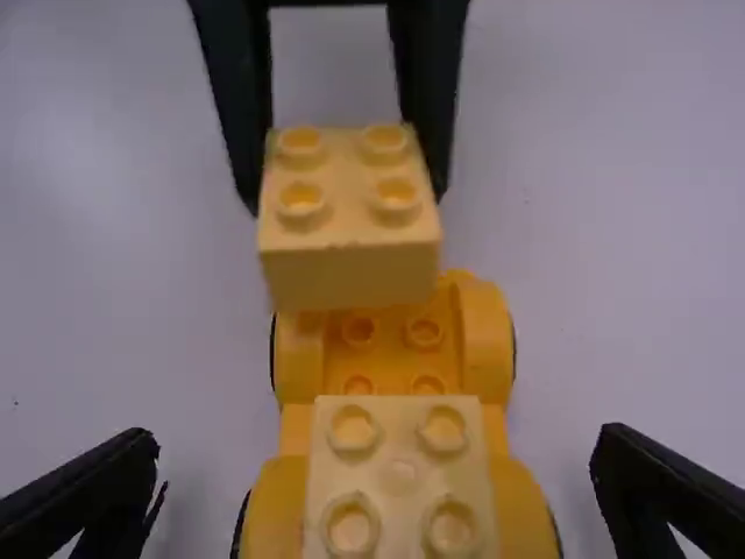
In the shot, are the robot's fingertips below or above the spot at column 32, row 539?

The robot's fingertips appear above the spot at column 32, row 539 in the shot.

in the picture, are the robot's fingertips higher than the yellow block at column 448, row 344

No.

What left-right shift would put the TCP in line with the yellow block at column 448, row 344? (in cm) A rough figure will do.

2 centimetres right to line up with the yellow block at column 448, row 344.

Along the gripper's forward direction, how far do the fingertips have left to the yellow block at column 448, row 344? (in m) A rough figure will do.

Something like 0.03 metres.

